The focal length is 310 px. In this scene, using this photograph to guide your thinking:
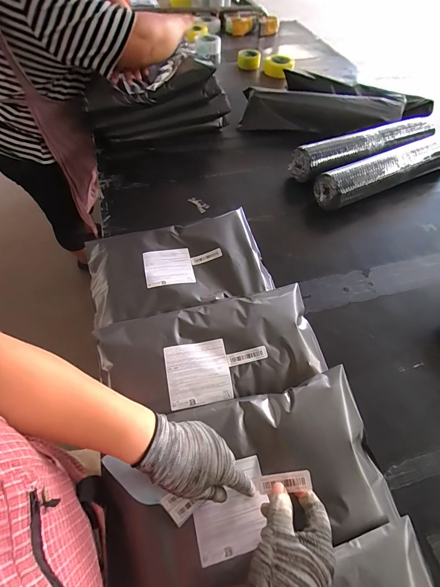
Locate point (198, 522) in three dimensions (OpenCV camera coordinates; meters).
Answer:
(-0.027, 0.292, 0.392)

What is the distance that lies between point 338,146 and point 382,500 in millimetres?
853

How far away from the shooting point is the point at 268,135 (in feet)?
3.573

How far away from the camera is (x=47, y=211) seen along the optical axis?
1.333 metres

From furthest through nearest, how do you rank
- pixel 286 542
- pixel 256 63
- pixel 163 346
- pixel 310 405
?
pixel 256 63
pixel 163 346
pixel 310 405
pixel 286 542

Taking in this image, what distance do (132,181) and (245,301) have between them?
56.5 centimetres

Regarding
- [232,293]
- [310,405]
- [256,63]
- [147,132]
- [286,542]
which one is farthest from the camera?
[256,63]

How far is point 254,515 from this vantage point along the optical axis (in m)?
0.398

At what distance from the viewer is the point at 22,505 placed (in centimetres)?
23.7

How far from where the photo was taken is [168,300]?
60.9cm

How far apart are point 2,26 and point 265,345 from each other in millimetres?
1039

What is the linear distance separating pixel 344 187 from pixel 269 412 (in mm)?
620

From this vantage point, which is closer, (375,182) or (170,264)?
(170,264)

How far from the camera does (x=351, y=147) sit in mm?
895

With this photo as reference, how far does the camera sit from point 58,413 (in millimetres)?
317

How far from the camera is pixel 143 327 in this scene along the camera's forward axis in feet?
1.756

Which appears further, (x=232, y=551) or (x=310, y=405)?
(x=310, y=405)

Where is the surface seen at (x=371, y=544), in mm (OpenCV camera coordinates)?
(183, 304, 372)

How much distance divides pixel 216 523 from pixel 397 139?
1101 millimetres

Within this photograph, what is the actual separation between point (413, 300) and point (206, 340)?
505 millimetres

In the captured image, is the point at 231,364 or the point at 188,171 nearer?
the point at 231,364

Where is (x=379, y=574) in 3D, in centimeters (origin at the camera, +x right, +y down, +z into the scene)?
(18.4, 32.5, 35.6)

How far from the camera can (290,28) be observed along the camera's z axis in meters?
1.674
